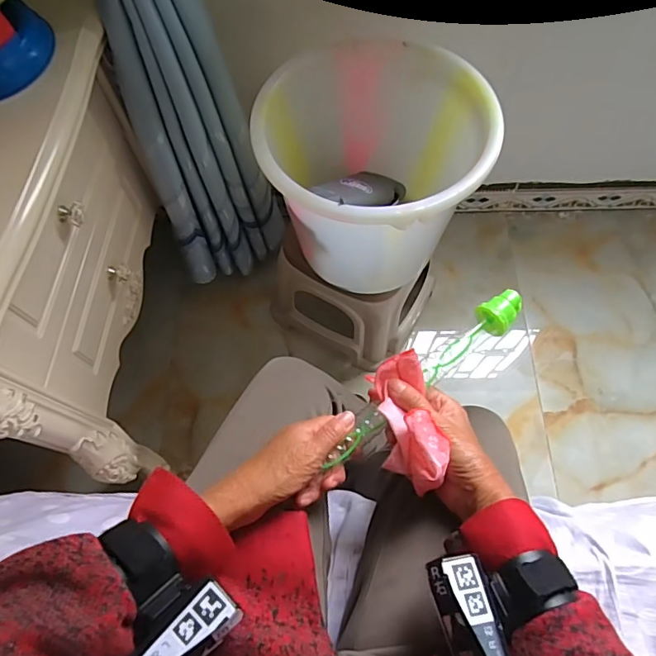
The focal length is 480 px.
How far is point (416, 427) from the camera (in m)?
0.374
